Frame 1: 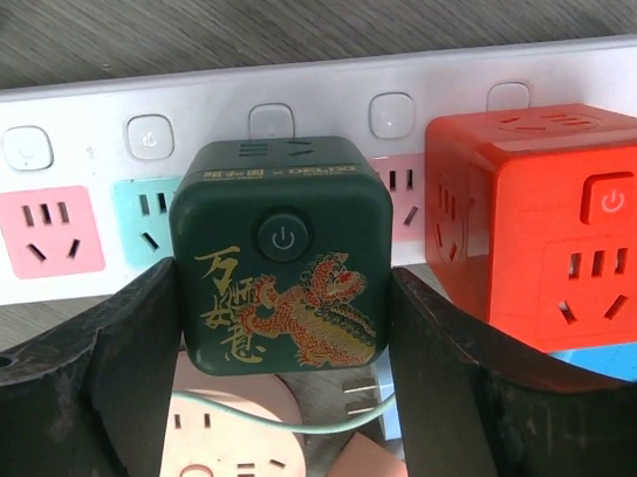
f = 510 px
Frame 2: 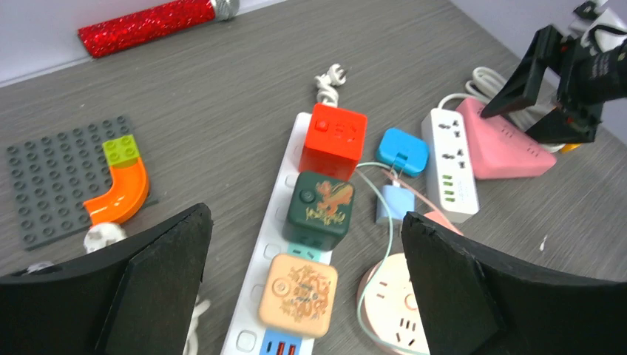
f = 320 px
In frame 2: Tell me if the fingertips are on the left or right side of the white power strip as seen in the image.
left

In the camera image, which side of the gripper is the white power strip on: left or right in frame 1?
left

